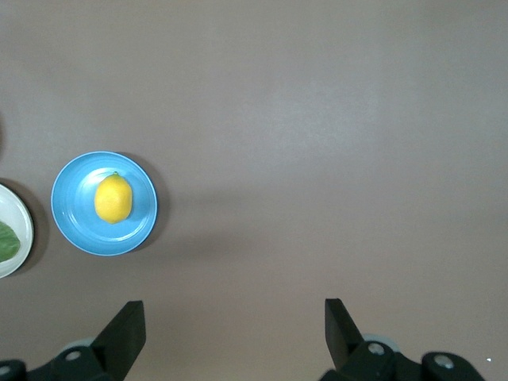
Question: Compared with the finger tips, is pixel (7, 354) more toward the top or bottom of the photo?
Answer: bottom

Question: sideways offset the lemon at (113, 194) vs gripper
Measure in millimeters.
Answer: 231 millimeters to the left

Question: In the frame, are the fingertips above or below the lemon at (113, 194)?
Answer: below

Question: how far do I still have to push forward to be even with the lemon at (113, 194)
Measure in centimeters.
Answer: 37 centimeters

